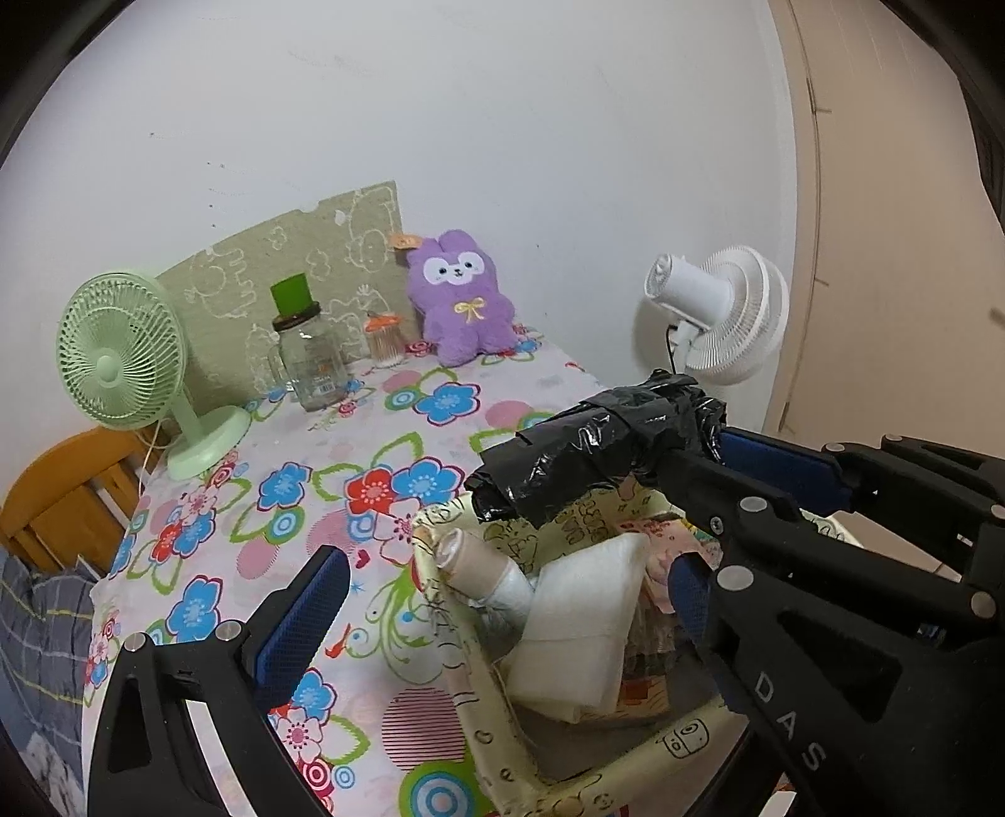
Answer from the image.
How wide is the purple plush rabbit located at (451,279) where the fingers would close on it?
(A) 117 mm
(B) 203 mm
Answer:
(A)
What depth would a depth sensor at the camera report for the purple plush rabbit located at (451,279)?
(A) 509 mm
(B) 299 mm
(C) 868 mm
Answer:
(A)
